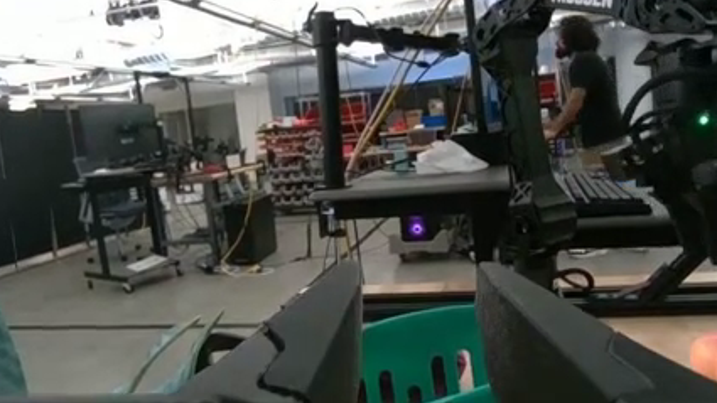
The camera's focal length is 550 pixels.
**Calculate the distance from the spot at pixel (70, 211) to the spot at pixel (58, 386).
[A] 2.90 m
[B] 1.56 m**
[A] 2.90 m

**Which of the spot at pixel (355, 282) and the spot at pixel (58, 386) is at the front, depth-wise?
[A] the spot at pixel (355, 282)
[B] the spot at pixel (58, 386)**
[A] the spot at pixel (355, 282)

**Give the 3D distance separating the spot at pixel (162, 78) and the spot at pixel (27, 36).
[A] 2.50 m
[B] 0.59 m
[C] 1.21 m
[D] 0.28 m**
[C] 1.21 m

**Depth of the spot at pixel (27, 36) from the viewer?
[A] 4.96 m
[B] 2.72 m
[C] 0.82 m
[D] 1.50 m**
[A] 4.96 m

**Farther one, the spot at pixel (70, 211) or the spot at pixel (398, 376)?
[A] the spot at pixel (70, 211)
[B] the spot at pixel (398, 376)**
[A] the spot at pixel (70, 211)

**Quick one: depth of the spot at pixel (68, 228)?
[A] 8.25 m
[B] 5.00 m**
[B] 5.00 m

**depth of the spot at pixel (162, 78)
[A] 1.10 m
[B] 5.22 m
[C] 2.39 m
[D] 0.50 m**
[B] 5.22 m

